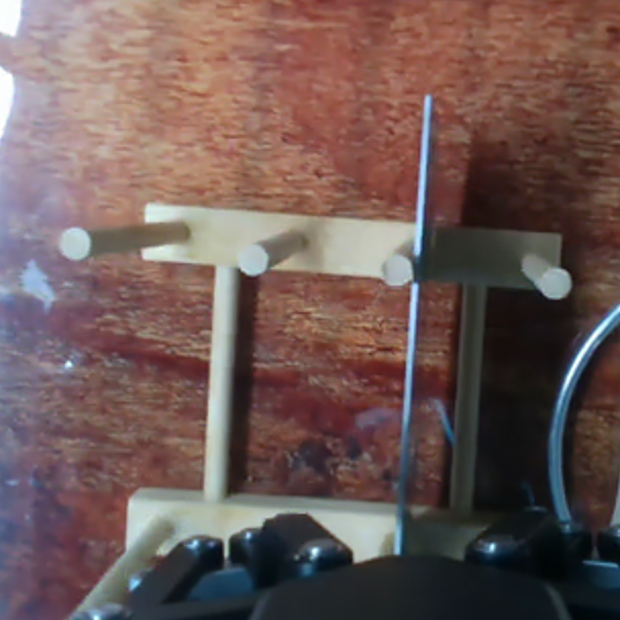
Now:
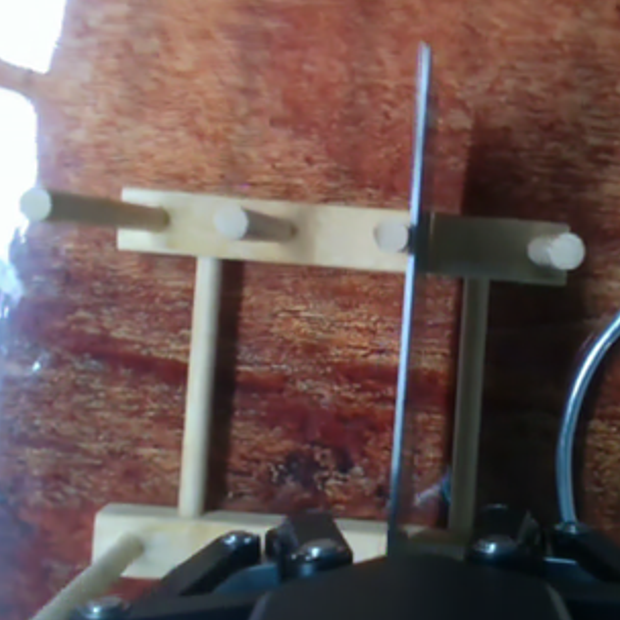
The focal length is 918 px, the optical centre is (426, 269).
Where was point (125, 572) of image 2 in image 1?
[158, 551]
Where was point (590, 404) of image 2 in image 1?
[579, 397]
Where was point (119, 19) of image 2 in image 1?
[139, 42]
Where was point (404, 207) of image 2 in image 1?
[407, 219]
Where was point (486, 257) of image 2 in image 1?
[483, 266]
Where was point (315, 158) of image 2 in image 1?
[323, 171]
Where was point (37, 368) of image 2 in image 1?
[69, 366]
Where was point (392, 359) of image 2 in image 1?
[397, 358]
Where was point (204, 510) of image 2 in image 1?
[227, 494]
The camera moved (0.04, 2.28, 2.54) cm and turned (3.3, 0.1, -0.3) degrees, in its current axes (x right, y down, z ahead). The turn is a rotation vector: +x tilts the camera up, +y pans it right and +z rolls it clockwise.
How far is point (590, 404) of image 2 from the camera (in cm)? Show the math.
In image 1: (579, 397)
Lens distortion: small
Without the rotation = (579, 397) rotated by (-3.3, -0.1, 0.3) degrees = (578, 452)
Disparity in y = 452 - 404 = 48 px
Pixels from centre = 452 - 269 = 183 px
Depth = (focal length * move down - pixels from centre * move ahead) / disparity = (918 * 2.28 - 183 * 2.54) / 48 = (2093.04 - 464.82) / 48 = 1628.22 / 48 = 33.9 cm
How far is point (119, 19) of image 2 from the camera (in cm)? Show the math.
In image 1: (139, 42)
Lens distortion: small
Without the rotation = (139, 42) rotated by (-3.3, -0.1, 0.3) degrees = (142, 96)
Disparity in y = 96 - 19 = 77 px
Pixels from centre = 96 - 269 = -173 px
Depth = (focal length * move down - pixels from centre * move ahead) / disparity = (918 * 2.28 - (-173) * 2.54) / 77 = (2093.04 - (-439.42)) / 77 = 2532.46 / 77 = 32.9 cm
